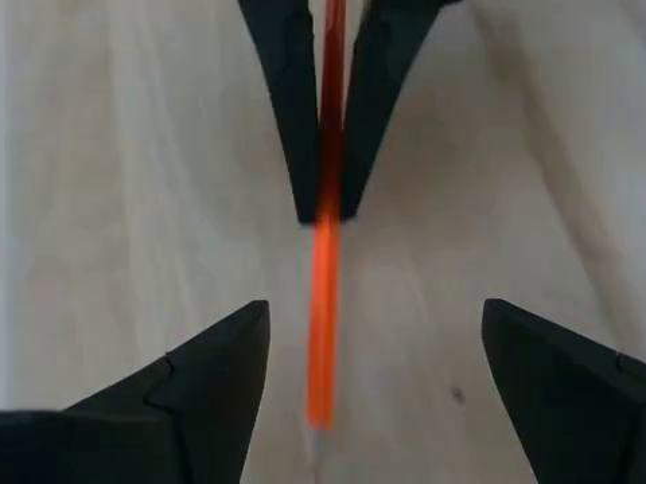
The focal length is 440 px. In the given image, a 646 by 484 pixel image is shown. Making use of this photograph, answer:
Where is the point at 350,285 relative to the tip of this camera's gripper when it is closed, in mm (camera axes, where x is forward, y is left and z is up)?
(26, 6, 6)

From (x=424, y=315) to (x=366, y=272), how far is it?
0.022m

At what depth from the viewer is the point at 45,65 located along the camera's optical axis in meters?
0.187

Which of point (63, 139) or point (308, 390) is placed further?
point (63, 139)

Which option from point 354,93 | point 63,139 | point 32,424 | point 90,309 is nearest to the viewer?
point 32,424

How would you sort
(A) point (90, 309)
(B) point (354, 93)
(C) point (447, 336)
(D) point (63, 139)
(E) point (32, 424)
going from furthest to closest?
1. (D) point (63, 139)
2. (A) point (90, 309)
3. (C) point (447, 336)
4. (B) point (354, 93)
5. (E) point (32, 424)

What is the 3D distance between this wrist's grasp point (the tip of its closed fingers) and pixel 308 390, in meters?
0.027

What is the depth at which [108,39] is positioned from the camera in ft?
0.607

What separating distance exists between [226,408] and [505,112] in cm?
12.6

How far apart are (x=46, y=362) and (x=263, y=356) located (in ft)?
0.307

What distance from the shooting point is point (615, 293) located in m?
0.120

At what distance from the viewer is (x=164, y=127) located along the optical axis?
16.6cm

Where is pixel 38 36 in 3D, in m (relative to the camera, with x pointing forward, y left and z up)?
(0.193, 0.123, 0.089)

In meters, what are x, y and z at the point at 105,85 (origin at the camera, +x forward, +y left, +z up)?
(0.178, 0.087, 0.063)

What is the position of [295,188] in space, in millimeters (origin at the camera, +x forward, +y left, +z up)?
(113, 7, 14)

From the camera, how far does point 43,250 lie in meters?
0.159

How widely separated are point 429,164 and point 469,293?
1.74 inches

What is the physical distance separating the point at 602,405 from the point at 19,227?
0.613 ft

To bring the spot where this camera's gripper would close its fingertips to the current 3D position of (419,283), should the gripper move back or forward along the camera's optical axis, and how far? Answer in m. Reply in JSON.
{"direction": "forward", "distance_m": 0.023}

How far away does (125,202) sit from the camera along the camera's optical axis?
15.9 centimetres

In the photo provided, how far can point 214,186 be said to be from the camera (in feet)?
0.507

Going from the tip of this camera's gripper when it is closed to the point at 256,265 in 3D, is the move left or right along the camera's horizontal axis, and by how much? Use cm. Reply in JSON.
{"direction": "left", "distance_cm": 3.6}

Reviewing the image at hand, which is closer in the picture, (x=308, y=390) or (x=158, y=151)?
(x=308, y=390)

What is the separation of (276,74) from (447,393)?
96 mm

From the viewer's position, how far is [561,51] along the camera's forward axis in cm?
14.6

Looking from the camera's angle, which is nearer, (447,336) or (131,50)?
(447,336)

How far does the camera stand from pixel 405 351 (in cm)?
12.6
